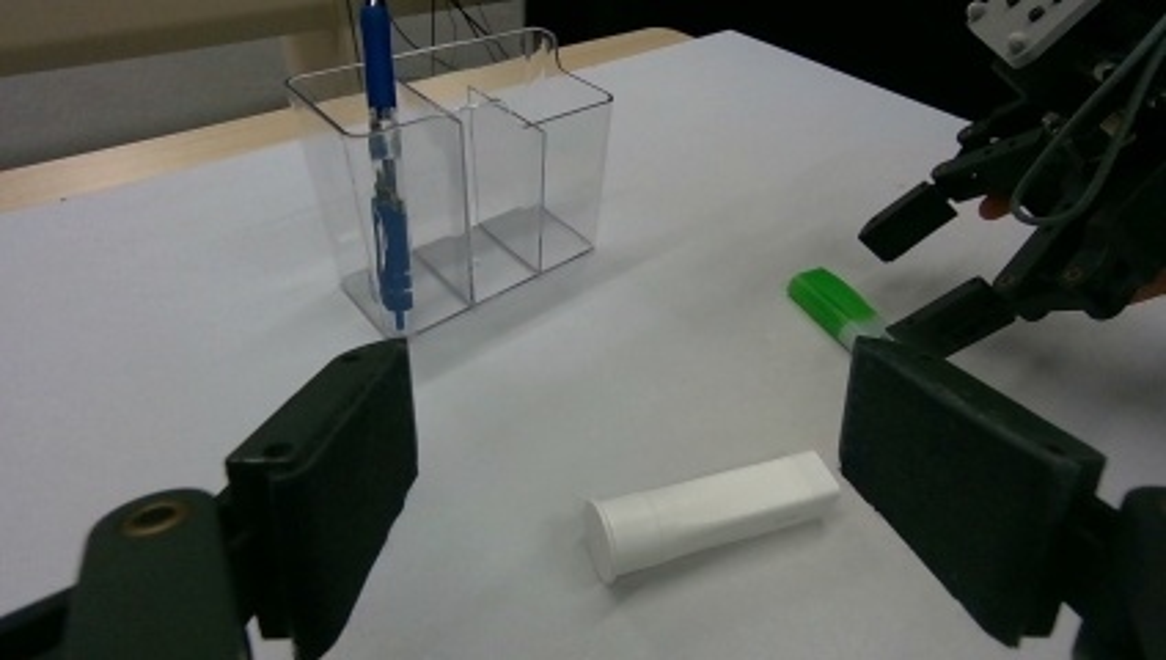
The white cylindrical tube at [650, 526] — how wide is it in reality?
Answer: 2.2 cm
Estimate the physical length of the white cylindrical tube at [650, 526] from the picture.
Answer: 8.9 cm
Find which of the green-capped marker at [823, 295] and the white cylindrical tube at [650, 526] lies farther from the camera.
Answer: the green-capped marker
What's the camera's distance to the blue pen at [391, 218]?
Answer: 23.0 cm
